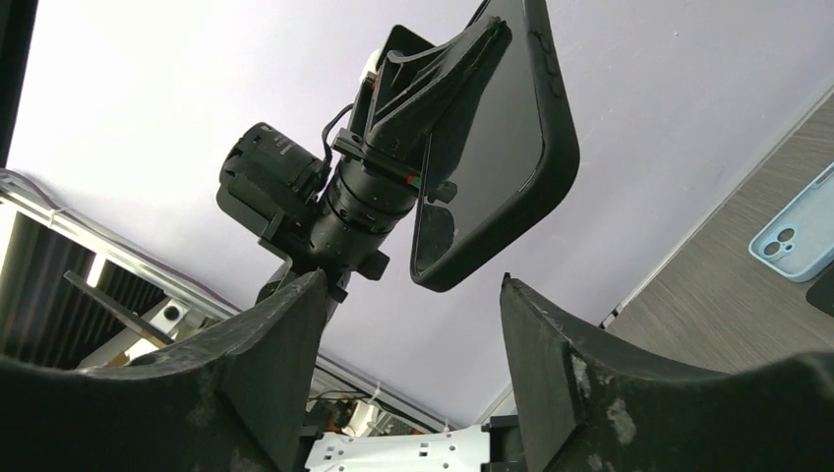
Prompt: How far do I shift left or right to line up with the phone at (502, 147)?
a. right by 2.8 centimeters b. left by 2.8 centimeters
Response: a. right by 2.8 centimeters

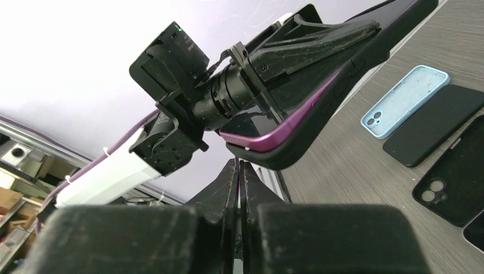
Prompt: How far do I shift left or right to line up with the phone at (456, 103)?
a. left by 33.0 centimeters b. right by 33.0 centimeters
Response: b. right by 33.0 centimeters

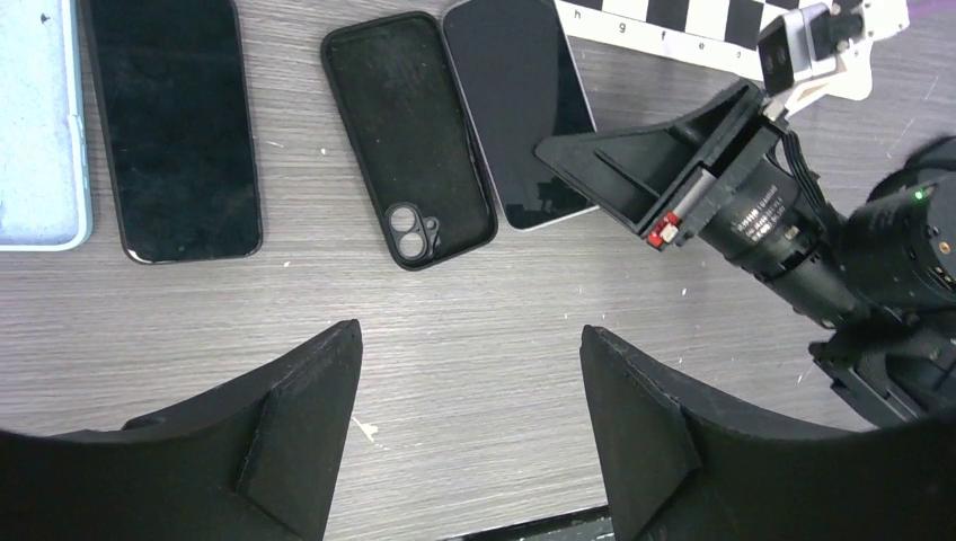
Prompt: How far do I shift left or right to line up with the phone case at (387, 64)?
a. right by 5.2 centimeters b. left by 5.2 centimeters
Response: b. left by 5.2 centimeters

